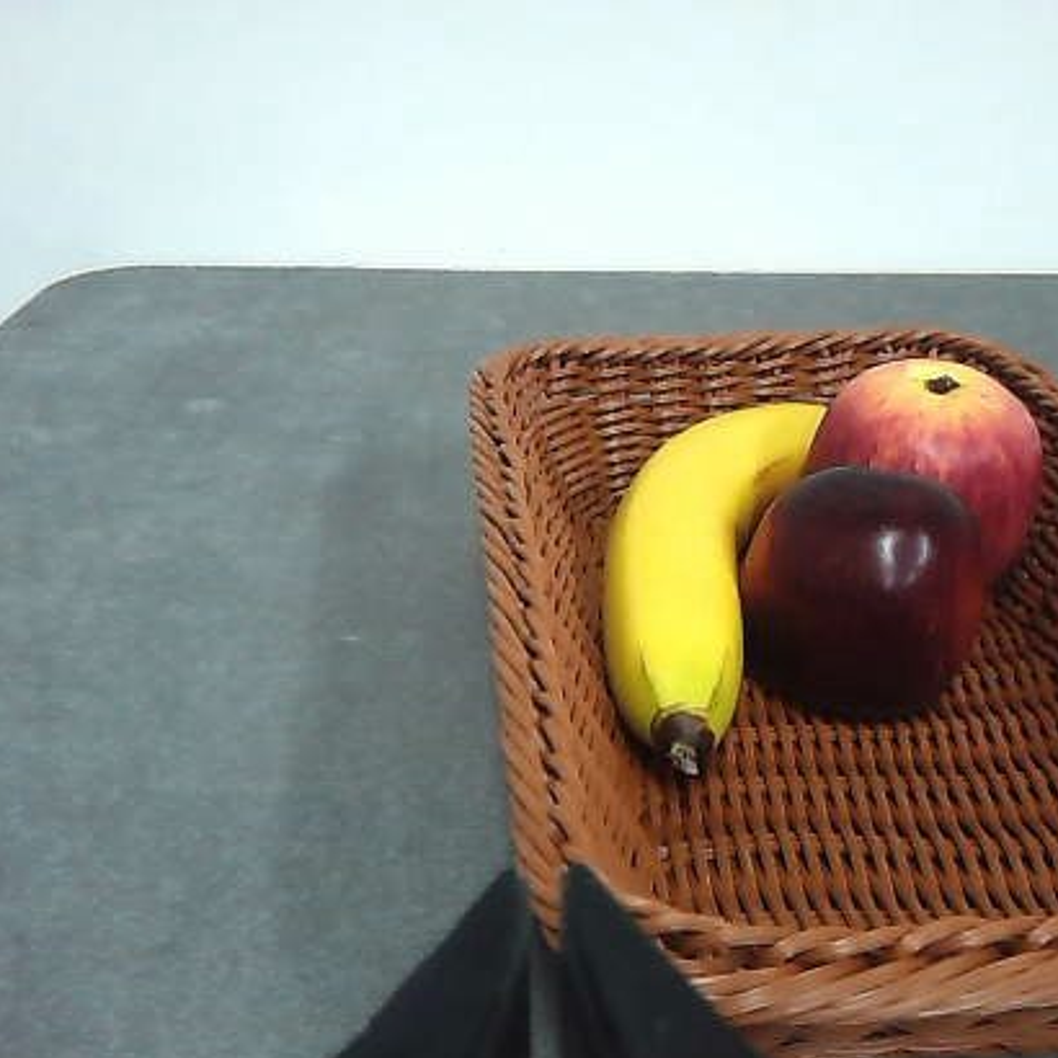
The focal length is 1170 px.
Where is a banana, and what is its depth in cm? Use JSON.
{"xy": [685, 581], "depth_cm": 31.8}
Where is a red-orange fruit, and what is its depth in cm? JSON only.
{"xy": [938, 434], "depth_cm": 34.1}
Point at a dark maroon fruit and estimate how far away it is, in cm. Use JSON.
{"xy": [863, 581], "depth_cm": 30.4}
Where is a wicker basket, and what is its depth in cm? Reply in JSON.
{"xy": [917, 940], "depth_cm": 19.8}
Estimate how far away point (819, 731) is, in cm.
33.0
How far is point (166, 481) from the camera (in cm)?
48.3
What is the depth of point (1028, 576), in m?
0.377
